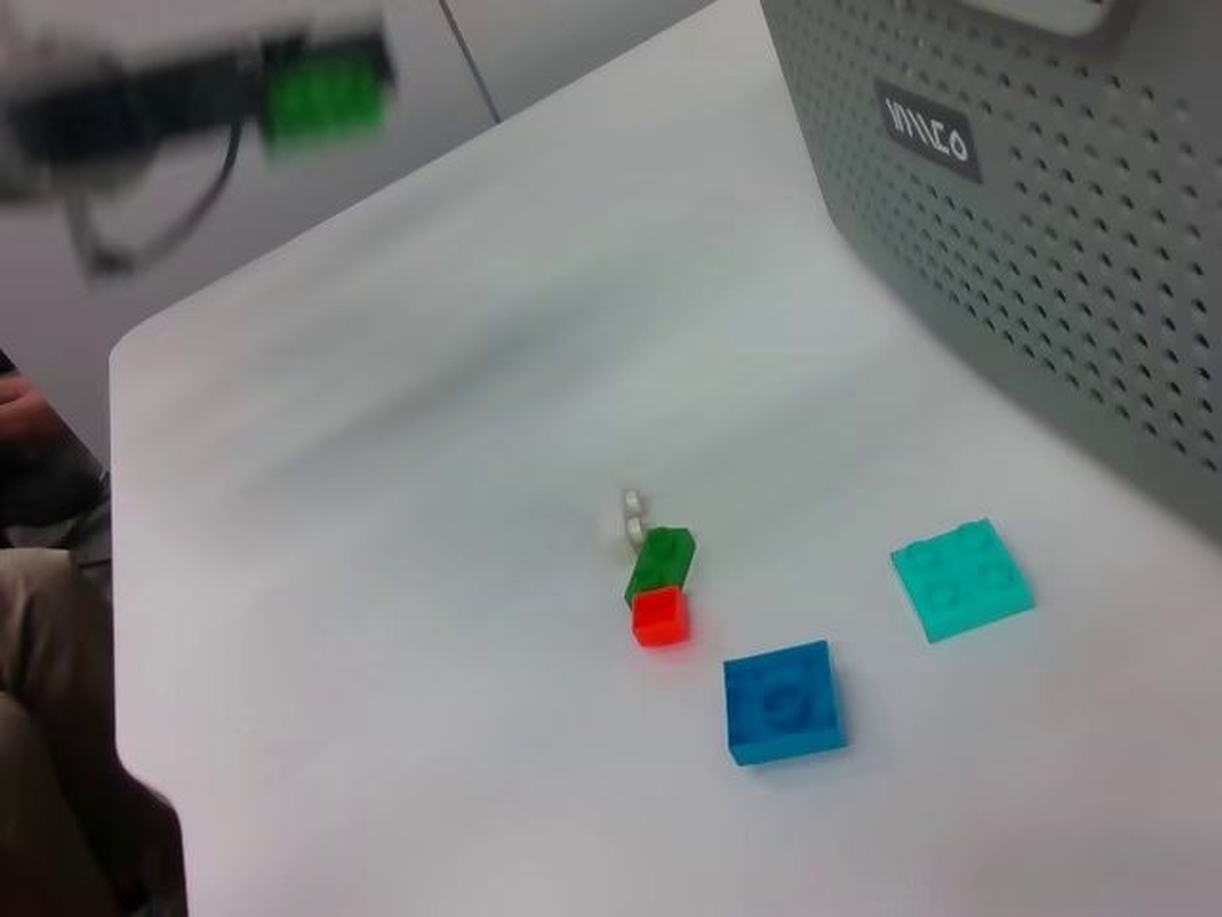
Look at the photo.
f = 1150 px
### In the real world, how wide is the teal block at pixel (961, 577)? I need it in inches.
1.3 inches

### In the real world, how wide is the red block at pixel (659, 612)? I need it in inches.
0.7 inches

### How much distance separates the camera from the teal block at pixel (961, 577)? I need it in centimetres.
34.6 centimetres

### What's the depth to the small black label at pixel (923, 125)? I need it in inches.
14.0 inches

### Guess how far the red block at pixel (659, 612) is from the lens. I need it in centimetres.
37.9 centimetres

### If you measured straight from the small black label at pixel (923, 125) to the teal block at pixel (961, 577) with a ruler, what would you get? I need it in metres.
0.138 metres

